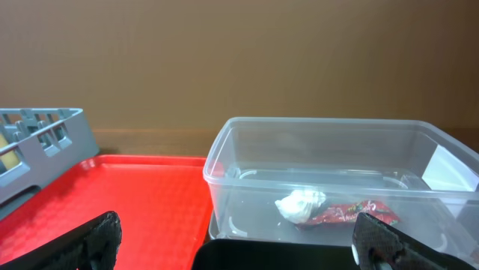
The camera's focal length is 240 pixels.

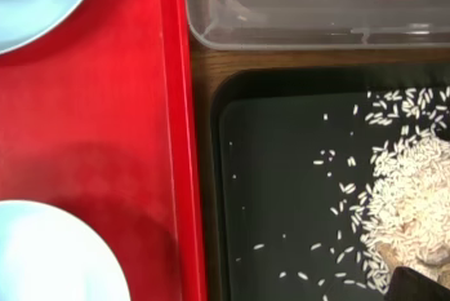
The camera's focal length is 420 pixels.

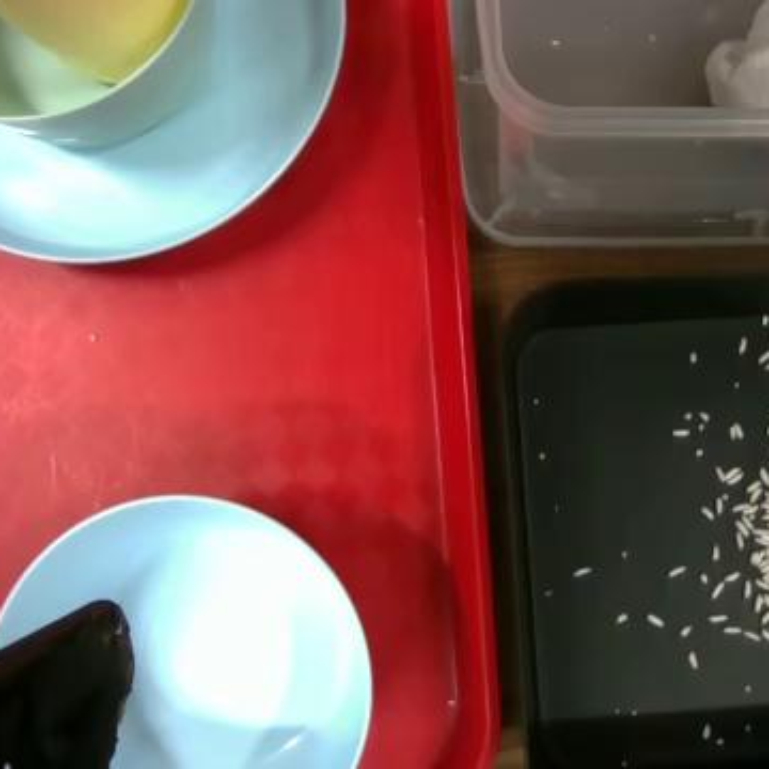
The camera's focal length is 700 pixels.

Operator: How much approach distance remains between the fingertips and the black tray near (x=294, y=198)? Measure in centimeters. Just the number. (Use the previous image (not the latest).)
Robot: 14.9
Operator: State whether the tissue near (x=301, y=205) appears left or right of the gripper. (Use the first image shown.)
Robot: right
